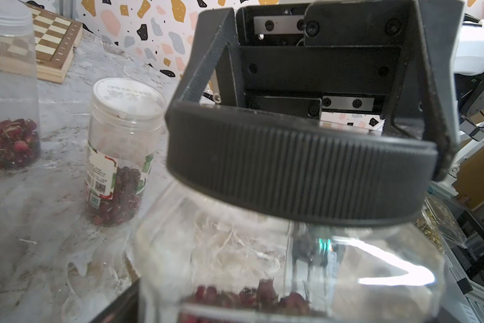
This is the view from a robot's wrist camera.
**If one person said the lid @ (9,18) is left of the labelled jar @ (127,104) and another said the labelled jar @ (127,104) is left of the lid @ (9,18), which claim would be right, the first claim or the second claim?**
the first claim

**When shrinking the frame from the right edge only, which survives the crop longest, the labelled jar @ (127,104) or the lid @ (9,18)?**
the lid

